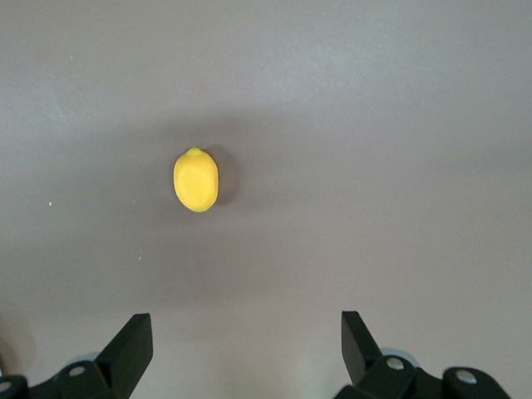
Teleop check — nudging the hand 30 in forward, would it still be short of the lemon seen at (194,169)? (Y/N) N
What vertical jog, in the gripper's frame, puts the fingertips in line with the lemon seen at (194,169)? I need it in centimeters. 6.9 cm up
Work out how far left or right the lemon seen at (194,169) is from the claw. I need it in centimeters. 8.5 cm left
